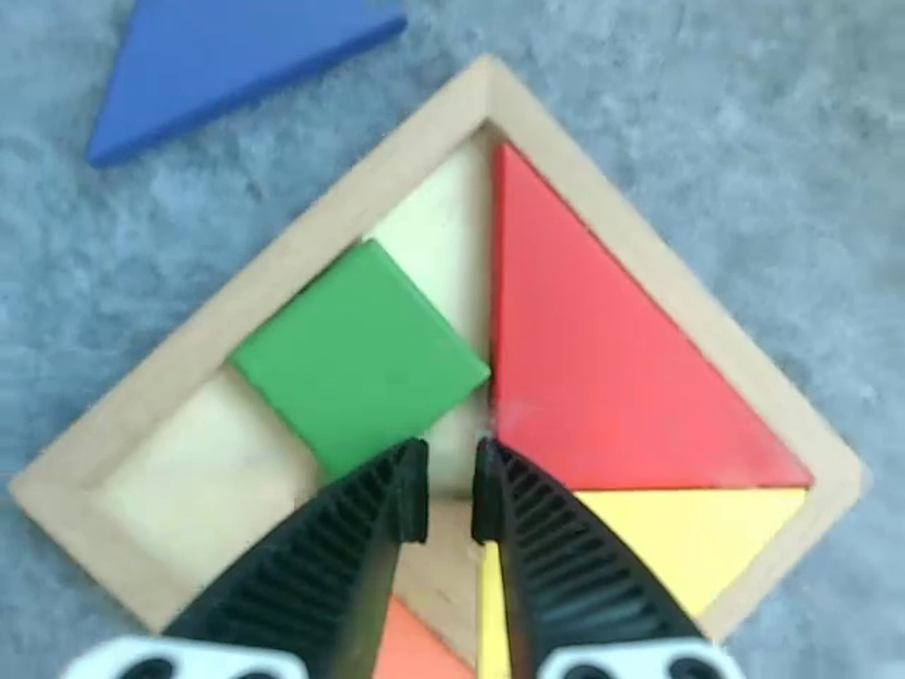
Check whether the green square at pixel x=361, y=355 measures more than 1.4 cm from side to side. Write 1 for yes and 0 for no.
1
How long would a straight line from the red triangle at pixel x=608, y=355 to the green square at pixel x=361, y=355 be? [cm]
4.9 cm.
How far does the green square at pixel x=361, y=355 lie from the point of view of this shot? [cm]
11.9 cm.
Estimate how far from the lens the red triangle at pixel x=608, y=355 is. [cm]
12.8 cm.
